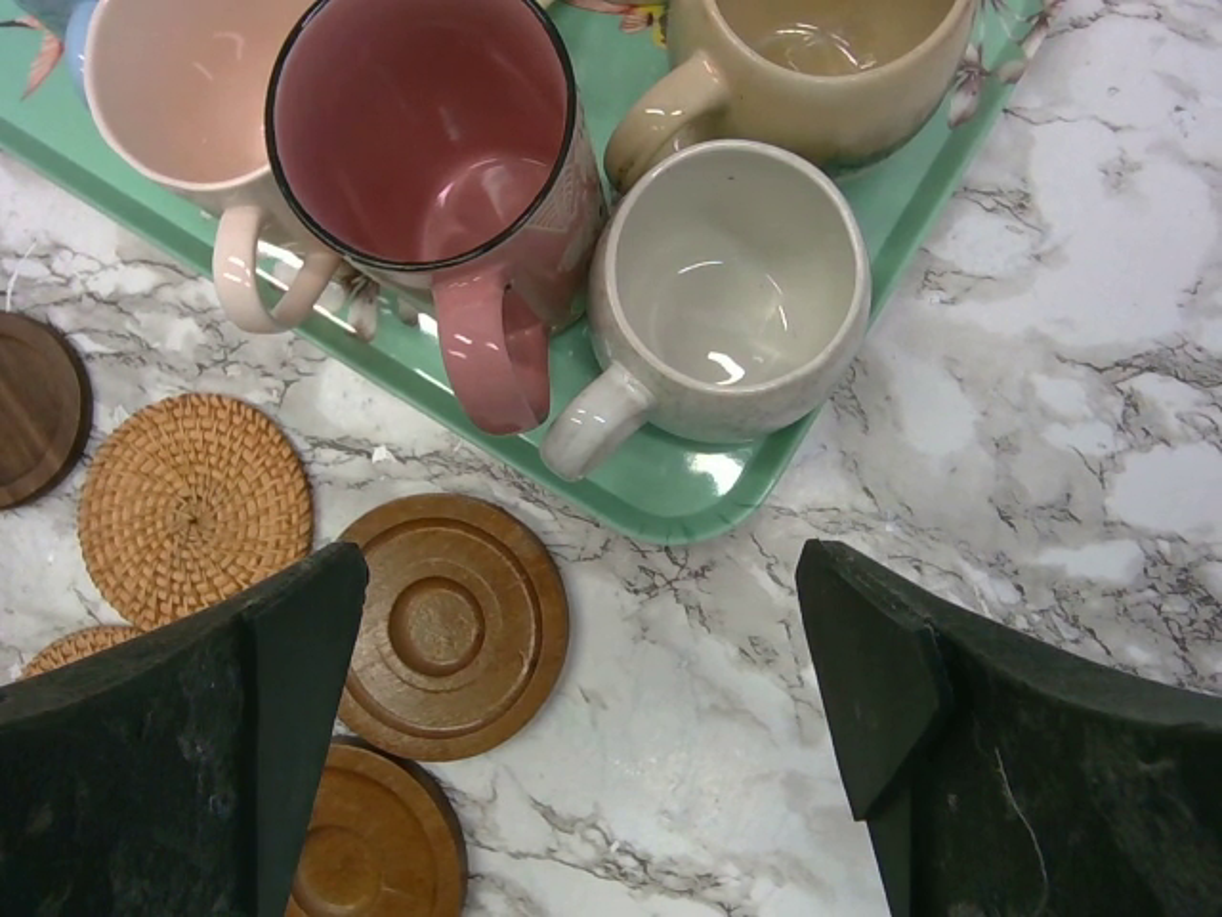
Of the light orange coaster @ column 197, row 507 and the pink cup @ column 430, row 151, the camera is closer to the pink cup.
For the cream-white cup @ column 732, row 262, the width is 8.2 cm.
